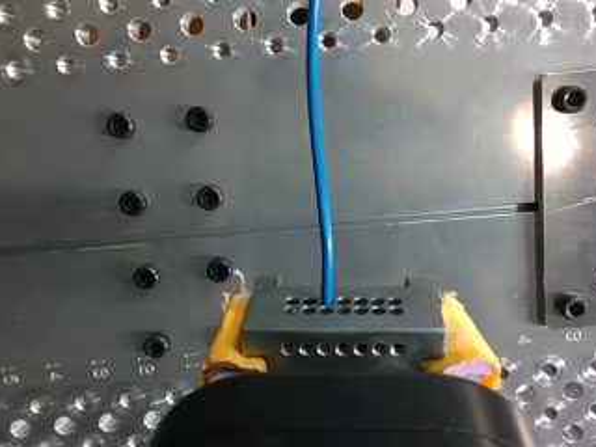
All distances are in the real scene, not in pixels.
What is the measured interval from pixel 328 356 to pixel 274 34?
144mm

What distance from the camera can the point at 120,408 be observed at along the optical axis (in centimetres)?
24.8

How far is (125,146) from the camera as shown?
22.7 cm

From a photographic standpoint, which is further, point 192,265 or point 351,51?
point 192,265

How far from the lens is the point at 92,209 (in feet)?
0.76

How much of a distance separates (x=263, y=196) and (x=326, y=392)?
0.16 meters

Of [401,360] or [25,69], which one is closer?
[401,360]

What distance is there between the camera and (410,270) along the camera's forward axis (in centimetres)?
22.7

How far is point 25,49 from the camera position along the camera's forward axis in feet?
0.73

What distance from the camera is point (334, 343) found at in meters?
0.11

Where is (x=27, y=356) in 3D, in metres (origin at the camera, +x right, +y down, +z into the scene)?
(-0.115, 0.057, 0.247)

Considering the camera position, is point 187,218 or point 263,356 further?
point 187,218

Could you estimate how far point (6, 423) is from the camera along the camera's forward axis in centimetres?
25.4

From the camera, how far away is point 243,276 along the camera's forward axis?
0.23 meters

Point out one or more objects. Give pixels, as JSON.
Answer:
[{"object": "connector", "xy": [345, 315]}]

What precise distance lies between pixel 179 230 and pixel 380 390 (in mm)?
169

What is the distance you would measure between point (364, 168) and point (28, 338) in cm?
15.8

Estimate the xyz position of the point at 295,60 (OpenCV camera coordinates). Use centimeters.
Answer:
(-0.1, -6.2, 21.5)
